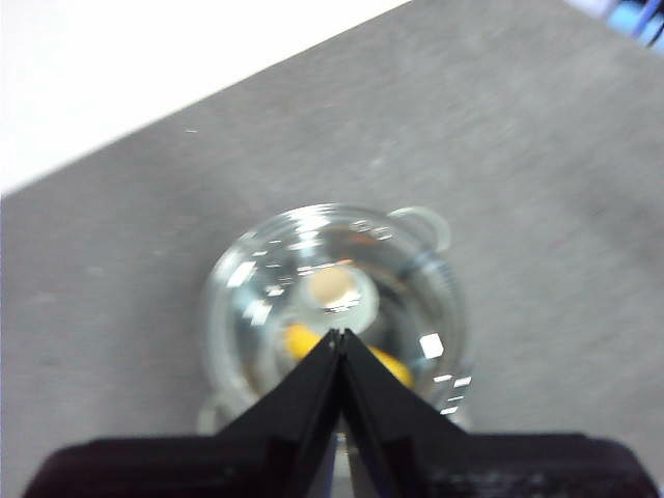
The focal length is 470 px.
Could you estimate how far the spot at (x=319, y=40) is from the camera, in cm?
85.3
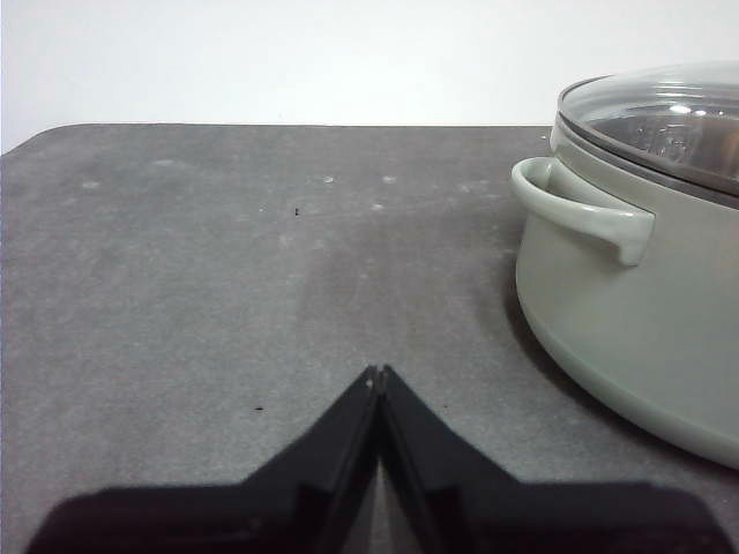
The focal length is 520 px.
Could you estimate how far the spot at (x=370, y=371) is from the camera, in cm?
12.9
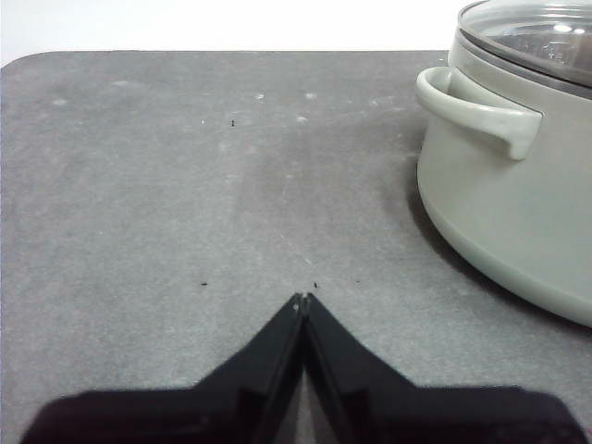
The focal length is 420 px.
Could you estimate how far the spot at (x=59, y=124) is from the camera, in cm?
45.2
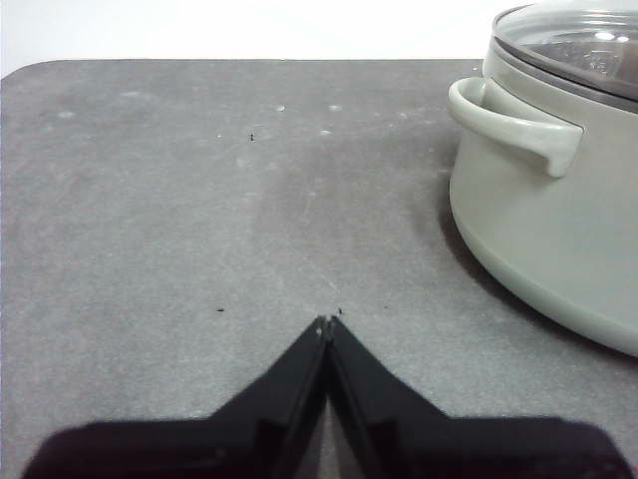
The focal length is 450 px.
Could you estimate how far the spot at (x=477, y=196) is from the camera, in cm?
27.1
